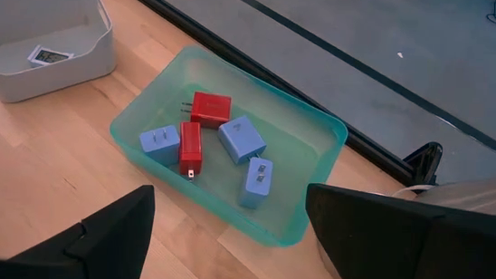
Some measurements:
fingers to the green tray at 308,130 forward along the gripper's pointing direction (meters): 0.313
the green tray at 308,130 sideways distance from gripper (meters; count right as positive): 0.136
